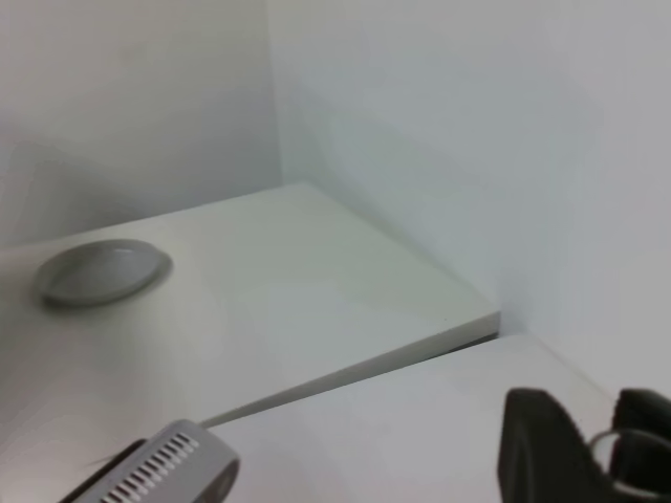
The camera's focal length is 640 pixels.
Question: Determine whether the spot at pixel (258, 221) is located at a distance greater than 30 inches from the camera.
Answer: yep

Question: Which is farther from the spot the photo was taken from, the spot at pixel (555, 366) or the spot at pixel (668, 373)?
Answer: the spot at pixel (555, 366)

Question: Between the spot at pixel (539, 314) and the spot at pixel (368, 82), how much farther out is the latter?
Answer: 8.4 inches

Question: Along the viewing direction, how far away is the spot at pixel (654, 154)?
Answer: 21.4 inches

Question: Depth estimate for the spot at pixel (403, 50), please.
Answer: 33.8 inches

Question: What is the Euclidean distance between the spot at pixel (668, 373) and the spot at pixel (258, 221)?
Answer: 26.4 inches

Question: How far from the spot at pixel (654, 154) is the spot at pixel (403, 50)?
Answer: 16.1 inches

